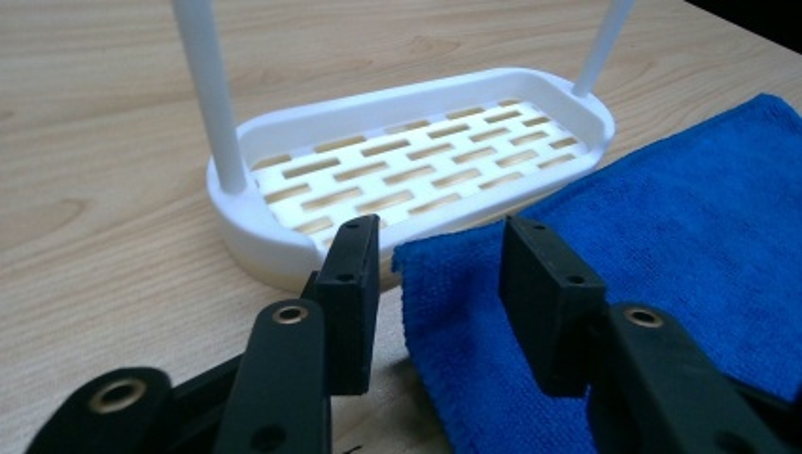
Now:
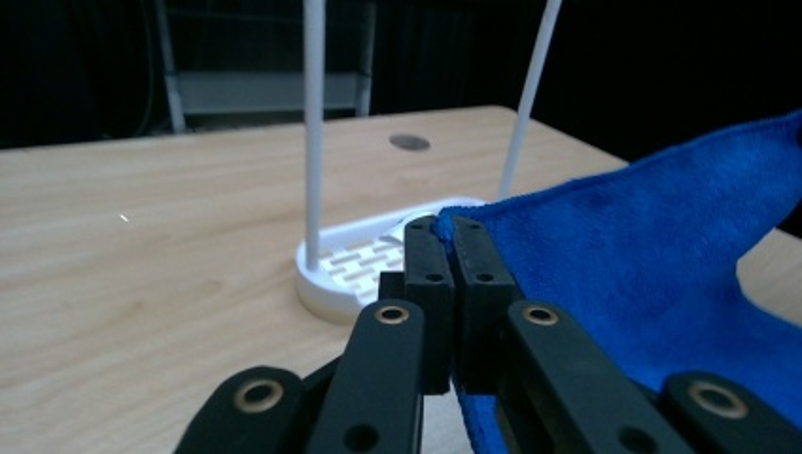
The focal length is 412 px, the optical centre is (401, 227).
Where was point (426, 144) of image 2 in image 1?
out of view
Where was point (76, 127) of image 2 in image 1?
out of view
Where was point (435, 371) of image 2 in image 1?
on the gripper
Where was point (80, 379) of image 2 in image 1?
out of view
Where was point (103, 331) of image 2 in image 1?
out of view
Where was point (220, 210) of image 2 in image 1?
[118, 74]
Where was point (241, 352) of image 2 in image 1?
[92, 351]
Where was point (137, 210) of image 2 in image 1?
out of view
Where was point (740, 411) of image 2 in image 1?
on the gripper
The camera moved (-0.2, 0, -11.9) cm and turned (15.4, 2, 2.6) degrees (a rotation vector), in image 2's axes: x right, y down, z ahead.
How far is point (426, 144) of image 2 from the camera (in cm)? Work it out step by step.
In image 1: out of view, so can't triangulate
Depth ≈ 49.1 cm
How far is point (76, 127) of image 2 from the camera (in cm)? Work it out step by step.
In image 1: out of view, so can't triangulate
Depth ≈ 126.7 cm
